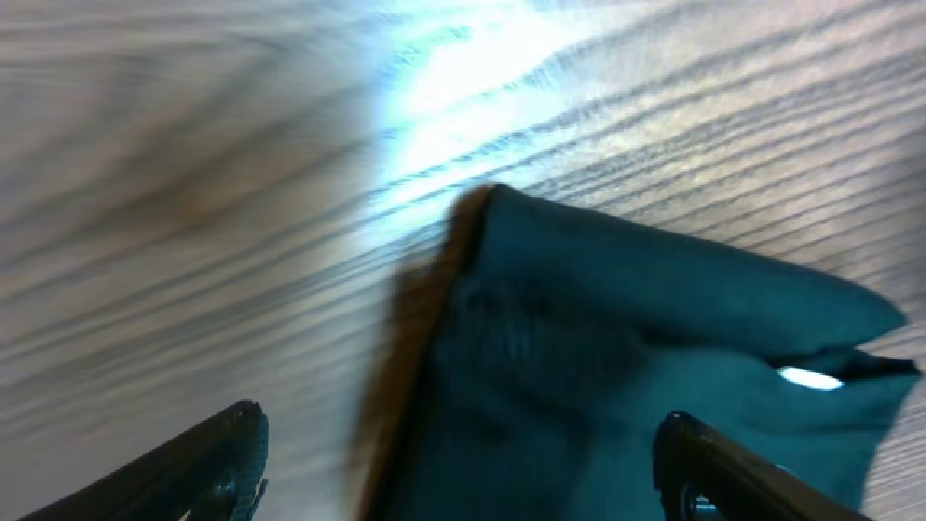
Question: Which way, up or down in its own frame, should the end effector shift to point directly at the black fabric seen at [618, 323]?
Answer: Down

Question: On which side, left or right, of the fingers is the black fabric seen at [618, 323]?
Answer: Right

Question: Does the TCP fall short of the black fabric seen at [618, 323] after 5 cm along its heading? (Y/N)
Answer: Y

